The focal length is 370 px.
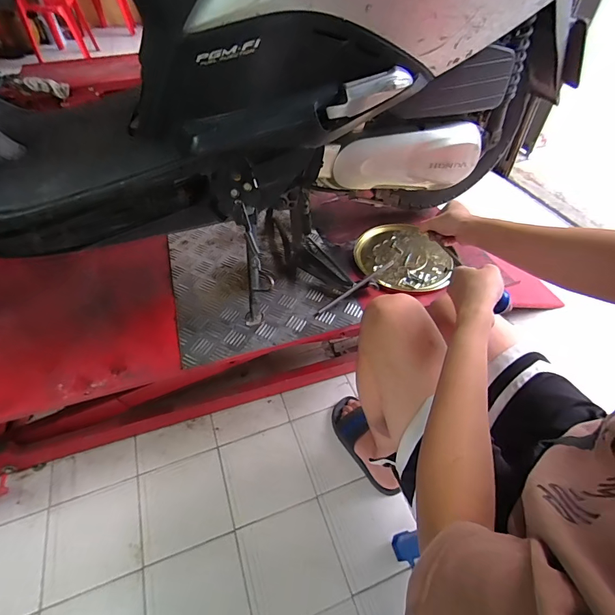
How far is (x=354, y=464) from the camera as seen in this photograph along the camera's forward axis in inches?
35.83

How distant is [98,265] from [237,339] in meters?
0.45

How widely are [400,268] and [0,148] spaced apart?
84.4 cm

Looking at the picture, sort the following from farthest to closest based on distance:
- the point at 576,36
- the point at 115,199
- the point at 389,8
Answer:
the point at 576,36, the point at 115,199, the point at 389,8

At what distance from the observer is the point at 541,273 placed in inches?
20.34

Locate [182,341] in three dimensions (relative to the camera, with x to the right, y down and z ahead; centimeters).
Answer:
(-26.3, 7.1, 77.1)

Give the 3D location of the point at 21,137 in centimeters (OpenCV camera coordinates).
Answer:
(-54.8, -32.6, 70.1)

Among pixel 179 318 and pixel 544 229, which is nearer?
pixel 544 229

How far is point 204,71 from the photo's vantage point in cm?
53.4

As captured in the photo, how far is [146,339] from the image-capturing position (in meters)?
0.79

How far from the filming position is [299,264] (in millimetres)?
877

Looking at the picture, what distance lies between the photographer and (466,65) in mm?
603

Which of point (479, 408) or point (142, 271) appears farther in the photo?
point (142, 271)

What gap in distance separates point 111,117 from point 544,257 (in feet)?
2.71

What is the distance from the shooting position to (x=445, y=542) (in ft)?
0.97

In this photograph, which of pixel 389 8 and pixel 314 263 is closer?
pixel 389 8

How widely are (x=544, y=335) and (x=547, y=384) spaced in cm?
70.7

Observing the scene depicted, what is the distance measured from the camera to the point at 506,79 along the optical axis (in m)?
0.68

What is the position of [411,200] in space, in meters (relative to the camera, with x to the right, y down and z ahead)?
(0.270, -0.277, 0.953)

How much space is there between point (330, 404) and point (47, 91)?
2528 millimetres

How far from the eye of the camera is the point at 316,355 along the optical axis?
3.747 ft

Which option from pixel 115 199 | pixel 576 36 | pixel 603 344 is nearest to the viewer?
pixel 115 199

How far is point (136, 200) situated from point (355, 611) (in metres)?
0.88
